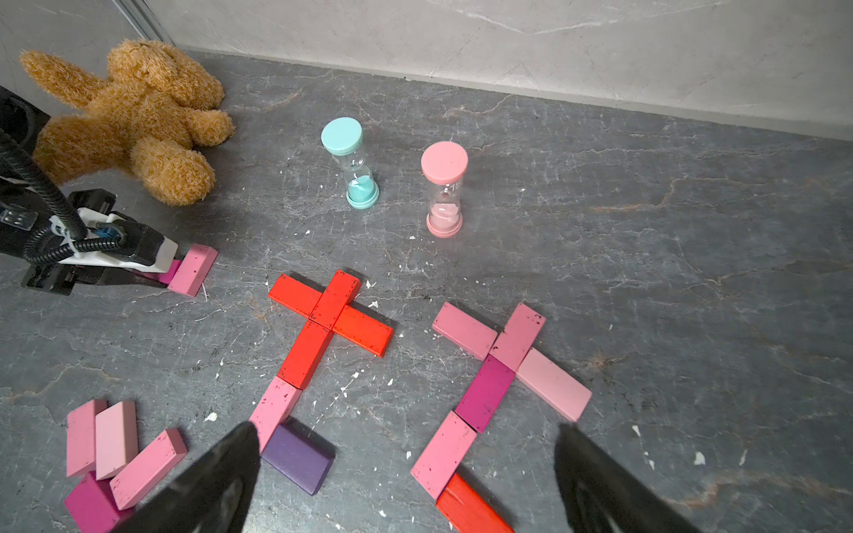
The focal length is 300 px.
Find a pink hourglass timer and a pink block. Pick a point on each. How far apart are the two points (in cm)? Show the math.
Pink hourglass timer: at (442, 160), depth: about 28.1 cm
Pink block: at (149, 467), depth: about 28.4 cm
Offset in the image plane: about 38.9 cm
Depth offset = 28.4 - 28.1 = 0.3 cm
Straight-line distance = sqrt(offset in the image plane^2 + depth offset^2) = sqrt(38.9^2 + 0.3^2) = 38.9 cm
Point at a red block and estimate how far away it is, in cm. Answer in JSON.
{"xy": [303, 358], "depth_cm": 30.5}
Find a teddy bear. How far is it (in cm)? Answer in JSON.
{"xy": [149, 113], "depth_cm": 42.5}
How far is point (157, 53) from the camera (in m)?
0.45
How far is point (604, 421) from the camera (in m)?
0.27
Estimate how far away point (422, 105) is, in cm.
45.8
